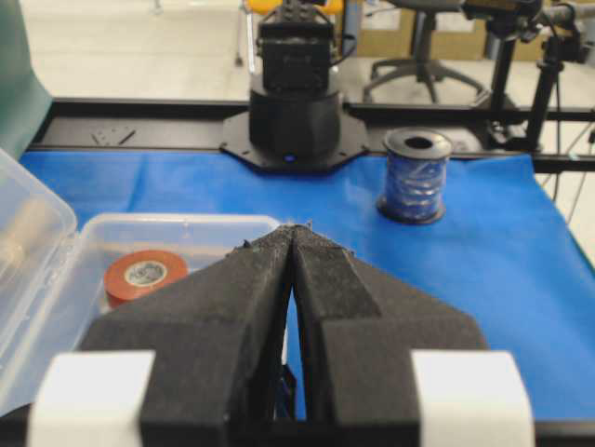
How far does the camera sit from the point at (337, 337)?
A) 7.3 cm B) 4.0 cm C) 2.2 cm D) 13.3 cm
A
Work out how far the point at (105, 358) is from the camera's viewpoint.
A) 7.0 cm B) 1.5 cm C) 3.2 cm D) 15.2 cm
A
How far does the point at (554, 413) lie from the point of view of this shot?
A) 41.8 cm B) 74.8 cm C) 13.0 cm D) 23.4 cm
A
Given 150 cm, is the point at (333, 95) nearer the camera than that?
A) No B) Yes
B
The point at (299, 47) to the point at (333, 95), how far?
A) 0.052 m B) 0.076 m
B
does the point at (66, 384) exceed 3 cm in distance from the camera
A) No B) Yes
B
